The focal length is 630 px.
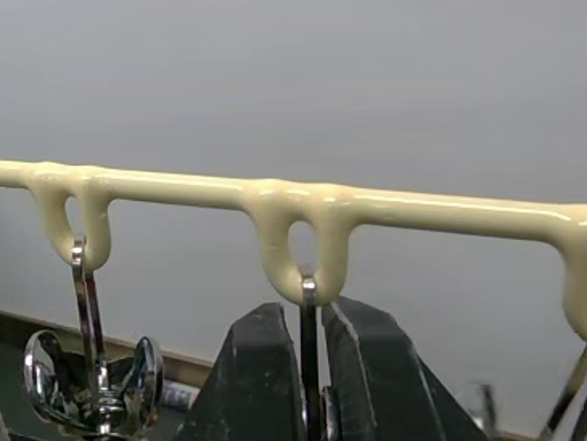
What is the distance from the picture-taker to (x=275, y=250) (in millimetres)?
108

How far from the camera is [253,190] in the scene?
10.8 cm

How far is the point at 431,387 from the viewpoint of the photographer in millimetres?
75

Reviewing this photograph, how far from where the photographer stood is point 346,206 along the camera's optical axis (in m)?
0.104

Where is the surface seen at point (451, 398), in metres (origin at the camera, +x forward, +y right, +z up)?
(0.074, 0.018, -0.021)

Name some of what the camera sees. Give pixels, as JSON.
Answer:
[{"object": "clip", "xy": [304, 353]}]

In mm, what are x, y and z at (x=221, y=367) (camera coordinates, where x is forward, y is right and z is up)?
(78, -9, -18)

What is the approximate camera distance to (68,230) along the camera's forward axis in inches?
4.92

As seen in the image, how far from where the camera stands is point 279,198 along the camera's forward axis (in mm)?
106

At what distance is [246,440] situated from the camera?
6.6 cm

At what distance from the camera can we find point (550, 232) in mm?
97
